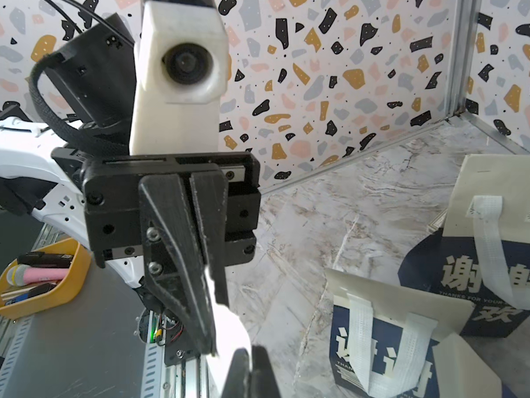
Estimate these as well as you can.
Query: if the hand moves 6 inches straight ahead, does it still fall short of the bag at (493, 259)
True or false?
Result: True.
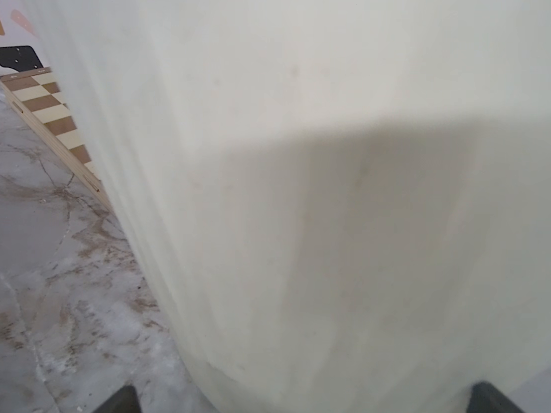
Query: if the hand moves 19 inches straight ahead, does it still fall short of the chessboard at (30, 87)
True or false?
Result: False.
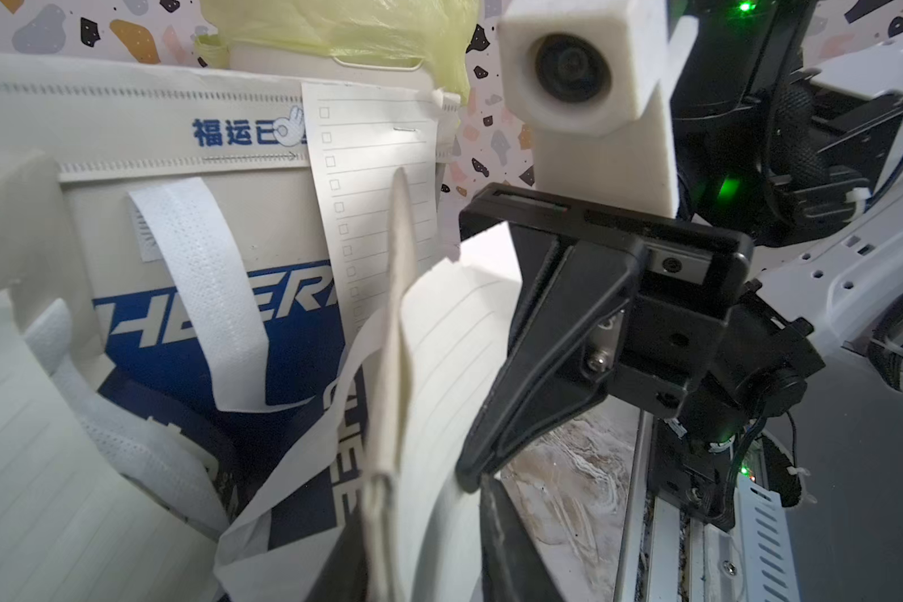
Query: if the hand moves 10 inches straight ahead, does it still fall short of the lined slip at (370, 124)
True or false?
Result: False.
